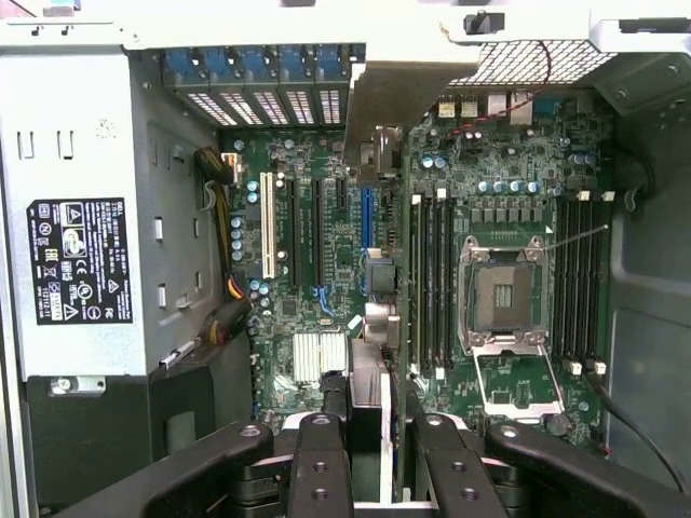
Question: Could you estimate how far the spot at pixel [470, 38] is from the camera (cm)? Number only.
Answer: 20

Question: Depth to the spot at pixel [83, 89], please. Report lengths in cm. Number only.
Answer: 21

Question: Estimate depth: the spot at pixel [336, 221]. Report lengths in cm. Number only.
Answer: 36

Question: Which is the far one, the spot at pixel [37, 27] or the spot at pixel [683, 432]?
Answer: spot at pixel [683, 432]

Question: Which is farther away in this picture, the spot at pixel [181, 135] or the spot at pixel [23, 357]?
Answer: spot at pixel [181, 135]

